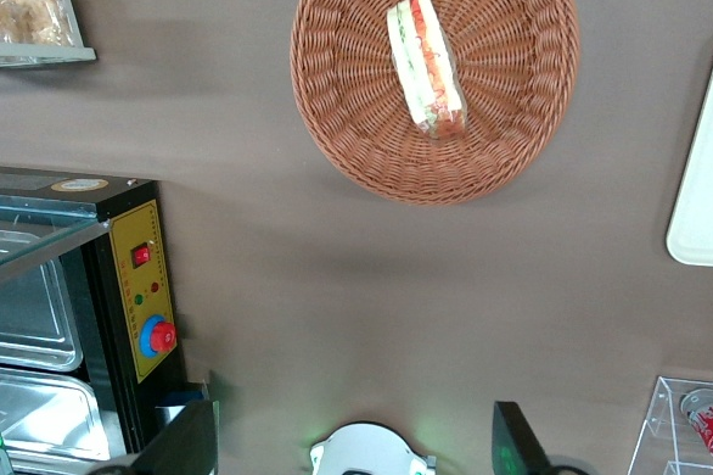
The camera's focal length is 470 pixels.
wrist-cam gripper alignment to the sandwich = Right 1.9 inches, up 7.2 inches
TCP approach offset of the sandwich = 12.4 inches
